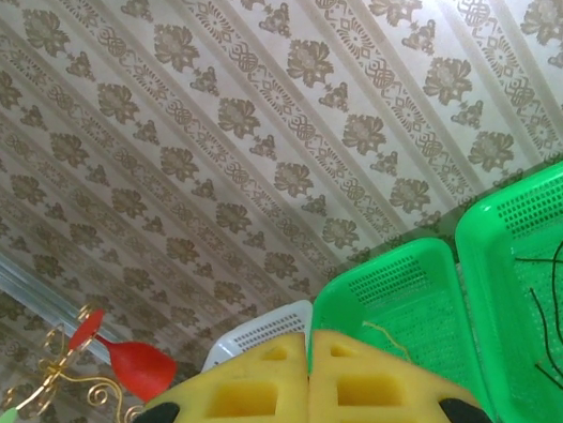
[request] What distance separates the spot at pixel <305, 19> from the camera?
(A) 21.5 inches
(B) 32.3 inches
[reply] A
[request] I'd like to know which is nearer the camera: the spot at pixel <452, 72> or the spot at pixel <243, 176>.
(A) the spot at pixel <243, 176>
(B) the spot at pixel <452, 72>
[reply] B
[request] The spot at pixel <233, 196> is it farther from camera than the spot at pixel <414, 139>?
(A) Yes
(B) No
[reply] A
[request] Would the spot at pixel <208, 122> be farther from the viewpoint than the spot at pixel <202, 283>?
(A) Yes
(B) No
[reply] B
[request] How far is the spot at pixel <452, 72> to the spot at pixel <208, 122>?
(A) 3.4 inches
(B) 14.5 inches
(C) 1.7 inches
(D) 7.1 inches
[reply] B
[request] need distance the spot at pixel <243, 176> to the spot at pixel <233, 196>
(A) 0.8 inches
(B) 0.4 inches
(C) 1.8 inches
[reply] C
